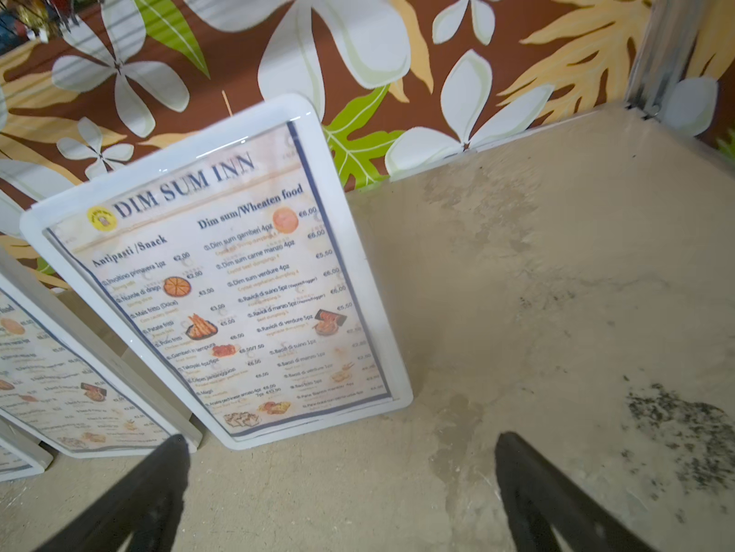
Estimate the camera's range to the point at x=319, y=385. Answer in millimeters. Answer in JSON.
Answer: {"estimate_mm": 234}
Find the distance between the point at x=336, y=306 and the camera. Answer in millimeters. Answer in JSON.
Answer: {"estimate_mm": 196}
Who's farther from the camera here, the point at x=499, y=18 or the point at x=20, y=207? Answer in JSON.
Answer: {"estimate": "point at x=20, y=207"}
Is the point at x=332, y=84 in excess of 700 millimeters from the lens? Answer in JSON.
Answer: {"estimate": false}
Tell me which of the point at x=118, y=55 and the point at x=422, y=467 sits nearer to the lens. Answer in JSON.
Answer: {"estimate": "point at x=422, y=467"}
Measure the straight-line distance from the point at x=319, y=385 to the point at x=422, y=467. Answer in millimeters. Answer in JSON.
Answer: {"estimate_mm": 92}
